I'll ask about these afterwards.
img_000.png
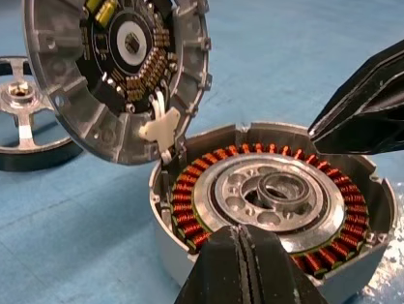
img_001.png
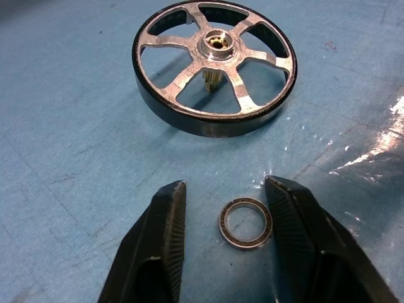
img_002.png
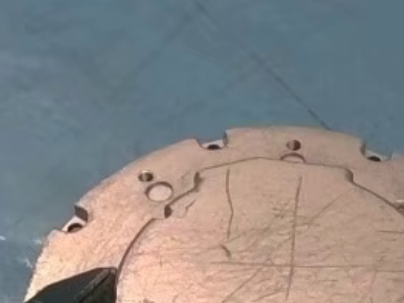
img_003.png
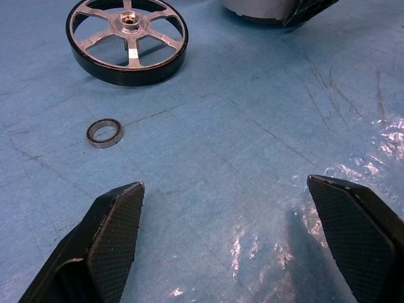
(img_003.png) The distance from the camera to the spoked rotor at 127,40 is 17cm.
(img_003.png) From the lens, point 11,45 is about 22cm away.
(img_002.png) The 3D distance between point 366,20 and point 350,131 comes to 6cm.
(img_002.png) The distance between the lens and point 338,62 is 22cm.
